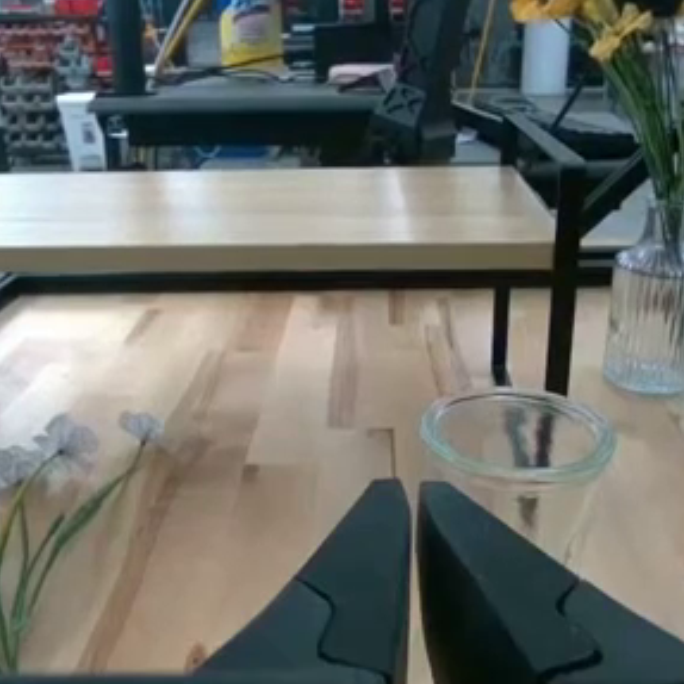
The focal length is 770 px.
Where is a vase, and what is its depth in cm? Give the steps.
Pixel: (661, 268)
Edges: (644, 391), (671, 202)
Span in the image = √((671 − 644)² + (391 − 202)²) = 191 px
Actual span ≈ 12.8 cm
Depth = focal length × actual span ÷ span in the image = 770 × 12.8 ÷ 191 = 51.6 cm
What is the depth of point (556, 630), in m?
0.064
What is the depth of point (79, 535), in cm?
41.8
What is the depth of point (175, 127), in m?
1.163
